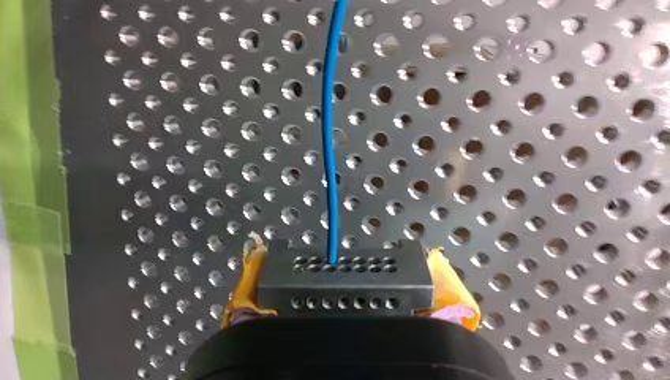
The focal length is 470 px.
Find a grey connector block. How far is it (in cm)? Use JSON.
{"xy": [378, 284], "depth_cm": 11.3}
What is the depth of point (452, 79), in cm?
19.7
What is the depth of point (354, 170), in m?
0.217
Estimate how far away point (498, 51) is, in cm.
18.9
